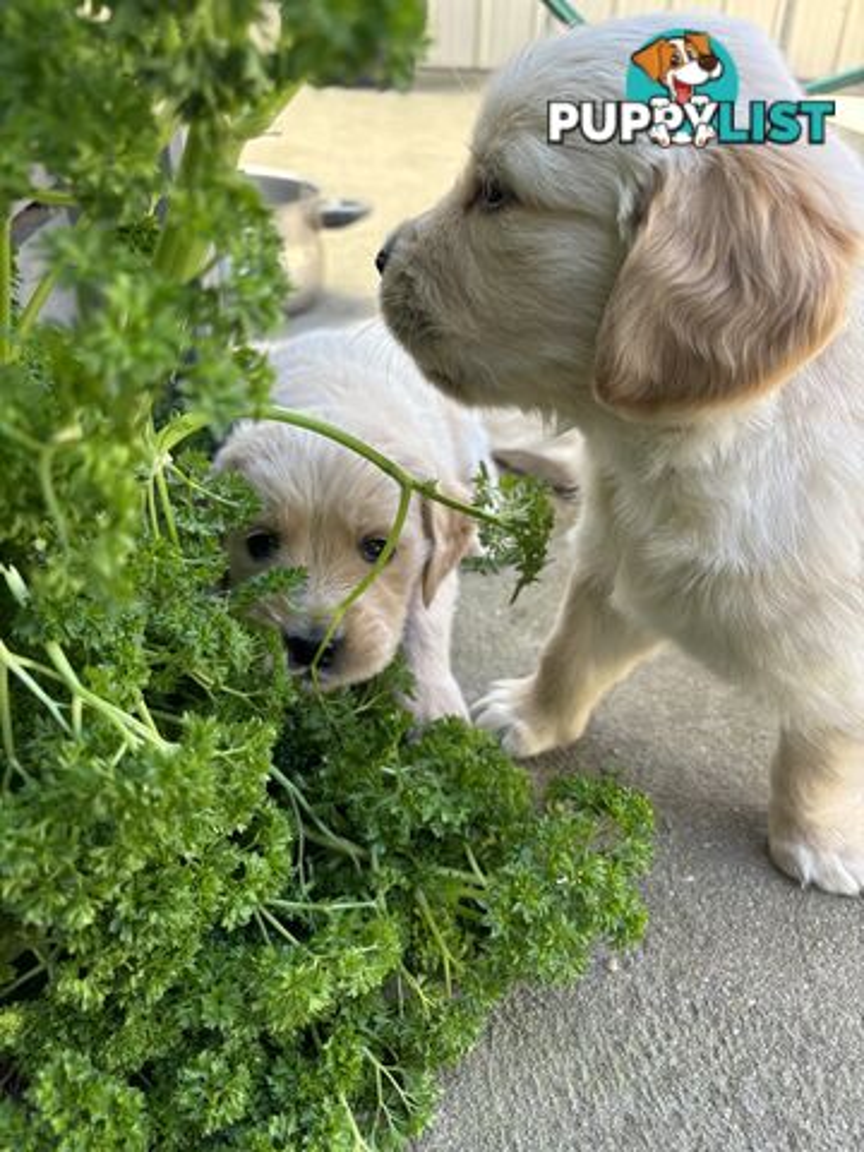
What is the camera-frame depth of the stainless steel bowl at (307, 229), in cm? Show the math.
Edge pixels: (289, 174), (289, 316)
Actual size across the line of sight ≈ 11.2 cm
Apparent size = 316 - 174 = 142 px
Focal length ≈ 900 px
Depth = focal length * actual size / apparent size = 900 * 11.2 / 142 = 71.0 cm
